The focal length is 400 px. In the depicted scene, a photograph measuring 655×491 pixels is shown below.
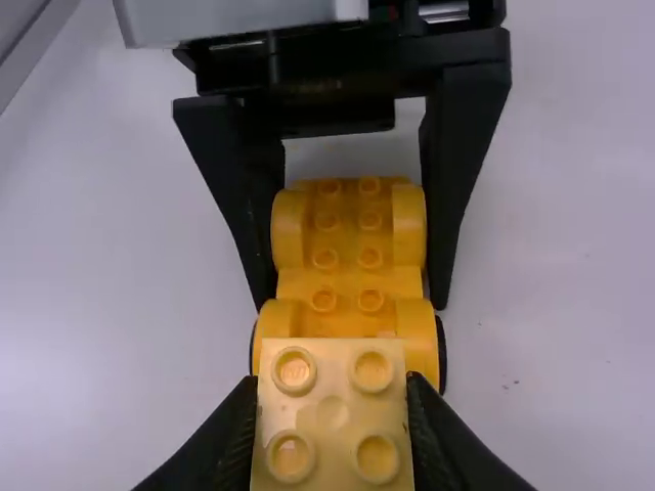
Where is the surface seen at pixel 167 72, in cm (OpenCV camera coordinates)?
(-10.5, -11.6, 25.9)

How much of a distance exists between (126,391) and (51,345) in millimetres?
43

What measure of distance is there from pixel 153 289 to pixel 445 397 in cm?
12.6

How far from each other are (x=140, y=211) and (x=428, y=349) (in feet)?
0.51

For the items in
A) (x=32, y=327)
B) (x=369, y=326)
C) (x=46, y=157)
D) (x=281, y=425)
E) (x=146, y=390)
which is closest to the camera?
(x=281, y=425)

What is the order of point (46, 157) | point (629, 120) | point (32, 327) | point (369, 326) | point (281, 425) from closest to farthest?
point (281, 425) → point (369, 326) → point (32, 327) → point (629, 120) → point (46, 157)

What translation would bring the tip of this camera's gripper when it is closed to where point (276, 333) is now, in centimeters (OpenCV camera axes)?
(-1.6, -1.0, 2.5)

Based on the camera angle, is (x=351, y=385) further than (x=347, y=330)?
No

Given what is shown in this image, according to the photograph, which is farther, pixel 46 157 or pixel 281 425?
pixel 46 157

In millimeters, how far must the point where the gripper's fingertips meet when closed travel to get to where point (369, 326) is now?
37

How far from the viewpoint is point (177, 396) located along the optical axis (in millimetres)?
147

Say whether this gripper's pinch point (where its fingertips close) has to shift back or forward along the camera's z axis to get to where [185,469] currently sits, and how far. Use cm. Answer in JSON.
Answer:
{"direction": "back", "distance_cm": 3.8}

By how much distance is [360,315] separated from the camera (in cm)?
13.1

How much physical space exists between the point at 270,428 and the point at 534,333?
0.10m

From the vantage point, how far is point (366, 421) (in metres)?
0.08

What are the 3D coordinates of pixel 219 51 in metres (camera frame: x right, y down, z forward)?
(-0.034, -0.061, 0.122)

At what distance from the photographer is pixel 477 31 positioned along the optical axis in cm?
10.9

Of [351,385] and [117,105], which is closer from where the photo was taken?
[351,385]

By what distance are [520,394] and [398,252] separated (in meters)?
0.06

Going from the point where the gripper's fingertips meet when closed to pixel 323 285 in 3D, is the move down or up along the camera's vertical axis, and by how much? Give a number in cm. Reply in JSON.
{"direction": "up", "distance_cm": 2.3}

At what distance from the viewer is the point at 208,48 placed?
12.2cm

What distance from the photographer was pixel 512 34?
0.775ft

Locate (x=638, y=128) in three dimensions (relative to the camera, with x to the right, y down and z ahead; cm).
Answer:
(14.6, -5.8, 18.7)

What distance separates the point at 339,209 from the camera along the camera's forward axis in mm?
152

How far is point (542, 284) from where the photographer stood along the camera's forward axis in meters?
0.15

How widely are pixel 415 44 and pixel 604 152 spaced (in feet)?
0.41

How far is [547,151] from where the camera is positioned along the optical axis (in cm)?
18.6
